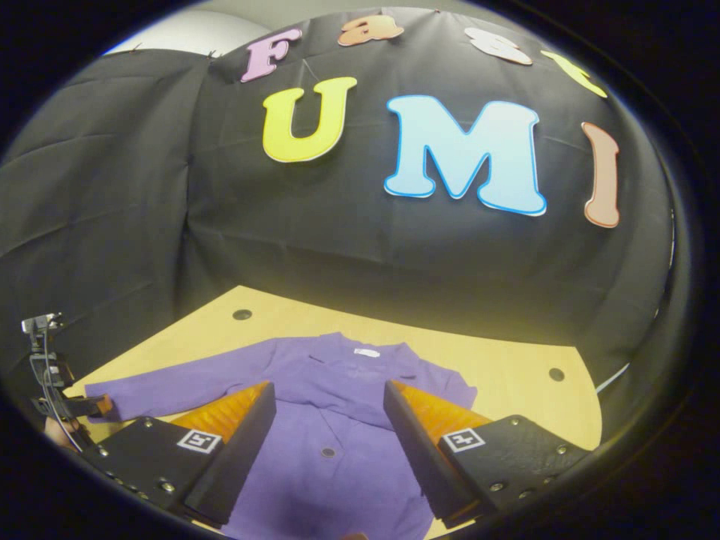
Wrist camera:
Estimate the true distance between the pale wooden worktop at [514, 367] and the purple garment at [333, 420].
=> 390 millimeters.
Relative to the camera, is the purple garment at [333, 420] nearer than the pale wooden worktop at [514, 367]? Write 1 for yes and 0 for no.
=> 1
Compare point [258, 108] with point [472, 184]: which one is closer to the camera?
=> Point [472, 184].
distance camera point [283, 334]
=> 502 millimeters.
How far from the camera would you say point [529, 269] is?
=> 431 millimeters.
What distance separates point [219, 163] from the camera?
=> 642 millimeters.
